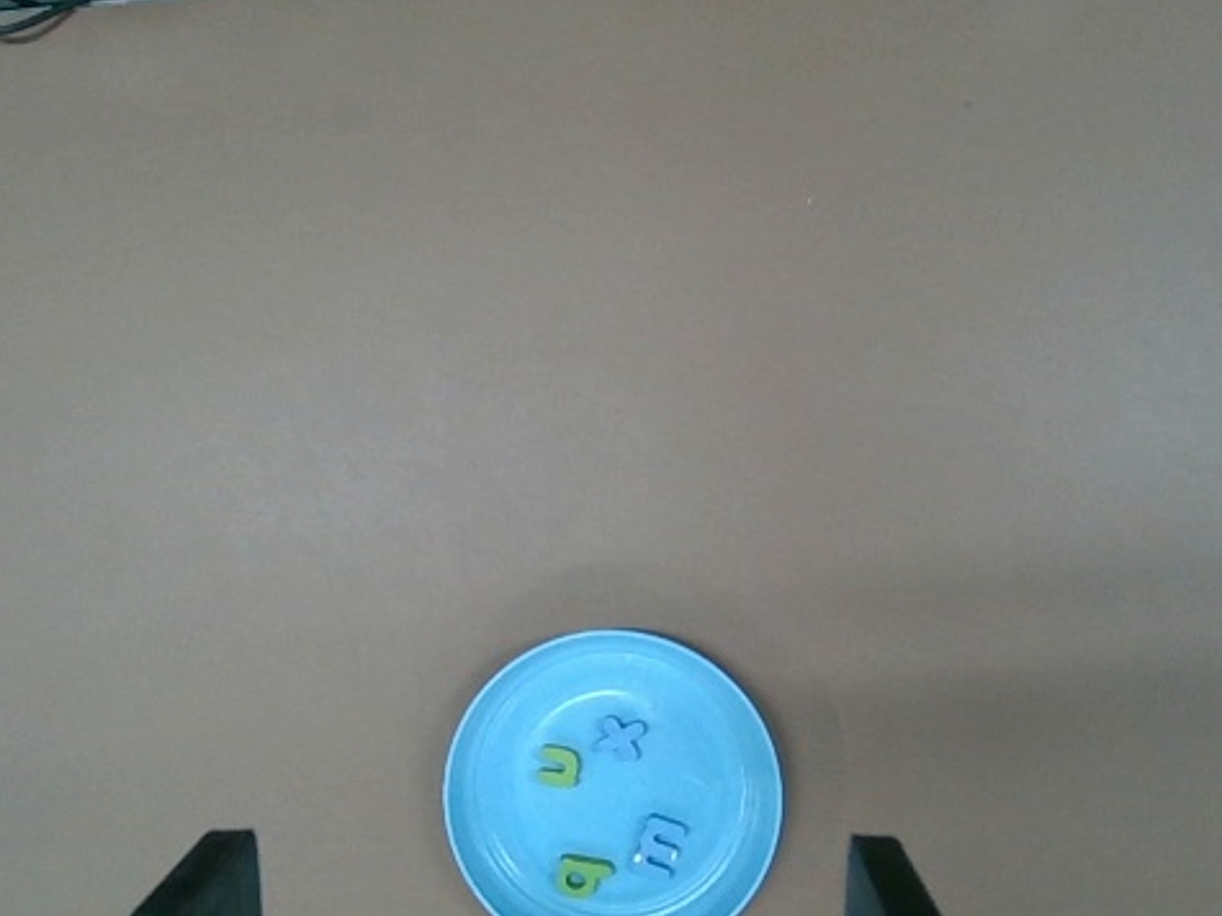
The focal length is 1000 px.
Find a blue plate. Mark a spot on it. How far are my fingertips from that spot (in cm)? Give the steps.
Where the fingertips would meet: at (552, 892), depth ≈ 16.4 cm
Blue plate: at (492, 827), depth ≈ 60.5 cm
Forward = object depth - fingertip depth = 60.5 - 16.4 = 44.1 cm
Right of the fingertips ≈ -6.4 cm
Down from the fingertips ≈ 12.7 cm
Straight-line distance = √(forward² + right² + down²) = √(44.1² + (-6.4)² + 12.7²) = 46.3 cm
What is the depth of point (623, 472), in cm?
61.1
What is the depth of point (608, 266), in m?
0.612
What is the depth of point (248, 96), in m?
0.625
